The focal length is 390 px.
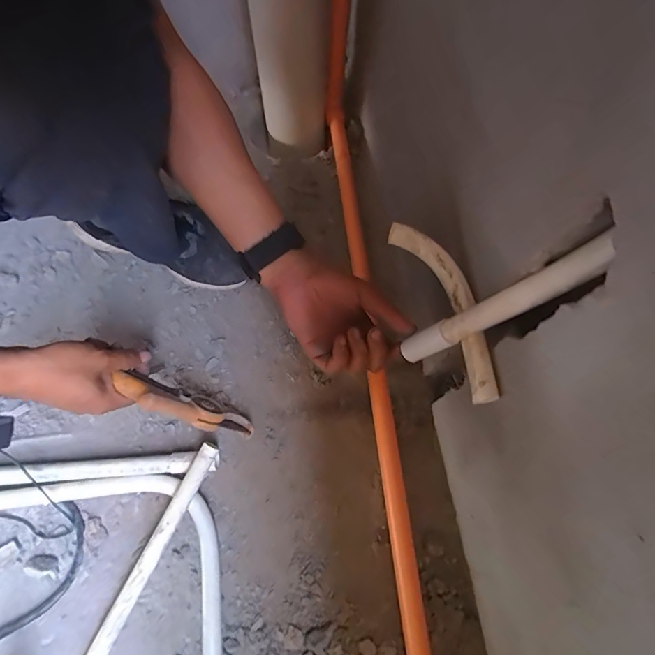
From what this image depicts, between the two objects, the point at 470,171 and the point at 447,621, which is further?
the point at 447,621

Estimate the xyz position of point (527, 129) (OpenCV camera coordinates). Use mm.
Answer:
(118, -117, 232)

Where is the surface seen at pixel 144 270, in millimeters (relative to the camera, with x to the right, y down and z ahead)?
(-279, -87, 599)

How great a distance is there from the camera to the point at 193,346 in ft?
1.803

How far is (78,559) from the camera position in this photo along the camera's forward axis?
17.61 inches

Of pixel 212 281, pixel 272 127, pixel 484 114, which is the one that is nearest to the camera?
pixel 484 114

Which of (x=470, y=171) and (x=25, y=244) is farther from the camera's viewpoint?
(x=25, y=244)

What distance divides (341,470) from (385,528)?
8.3 centimetres

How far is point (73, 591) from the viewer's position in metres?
0.441

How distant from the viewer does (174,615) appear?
1.410ft

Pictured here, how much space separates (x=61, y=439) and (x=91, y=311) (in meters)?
0.181

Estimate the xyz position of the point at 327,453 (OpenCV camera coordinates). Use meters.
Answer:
(0.000, 0.162, 0.504)

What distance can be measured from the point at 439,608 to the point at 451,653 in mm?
46

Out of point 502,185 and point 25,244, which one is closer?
point 502,185

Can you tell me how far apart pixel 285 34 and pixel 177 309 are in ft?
1.404

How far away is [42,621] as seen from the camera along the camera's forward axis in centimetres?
42.7

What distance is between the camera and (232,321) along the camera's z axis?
1.867 feet

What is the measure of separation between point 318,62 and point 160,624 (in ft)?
2.576

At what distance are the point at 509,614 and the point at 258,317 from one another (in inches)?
17.33

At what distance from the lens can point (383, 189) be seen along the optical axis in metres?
0.617

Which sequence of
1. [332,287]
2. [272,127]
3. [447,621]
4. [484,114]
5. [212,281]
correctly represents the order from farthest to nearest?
[272,127] → [212,281] → [447,621] → [332,287] → [484,114]

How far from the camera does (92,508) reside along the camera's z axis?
0.471m

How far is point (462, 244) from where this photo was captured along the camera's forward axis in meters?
0.357
